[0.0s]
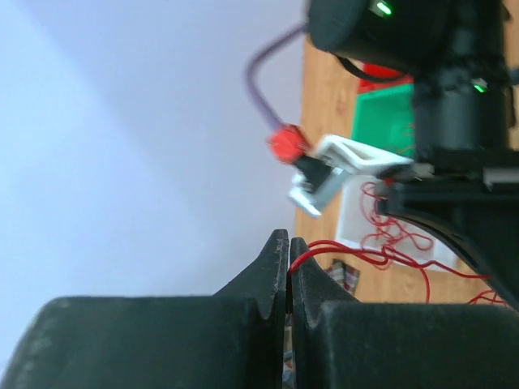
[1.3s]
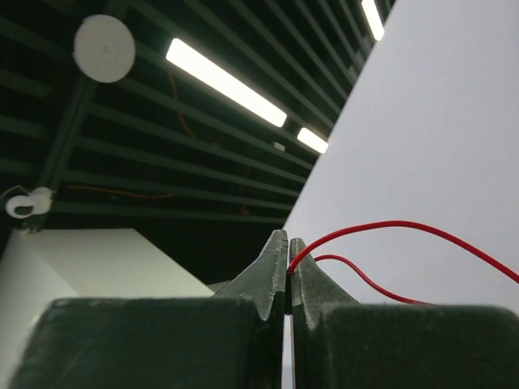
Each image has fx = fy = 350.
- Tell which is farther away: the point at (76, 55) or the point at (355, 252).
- The point at (76, 55).
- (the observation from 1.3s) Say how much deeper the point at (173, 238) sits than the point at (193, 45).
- Approximately 555 mm.
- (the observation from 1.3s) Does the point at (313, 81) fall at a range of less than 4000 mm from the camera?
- Yes.
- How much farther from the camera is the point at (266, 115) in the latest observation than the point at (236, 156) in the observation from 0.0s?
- 1620 mm.
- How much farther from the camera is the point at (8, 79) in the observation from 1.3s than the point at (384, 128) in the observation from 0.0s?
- 635 mm.
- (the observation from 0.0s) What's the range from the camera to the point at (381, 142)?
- Approximately 573 mm.
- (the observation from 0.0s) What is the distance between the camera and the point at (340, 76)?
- Approximately 728 mm.
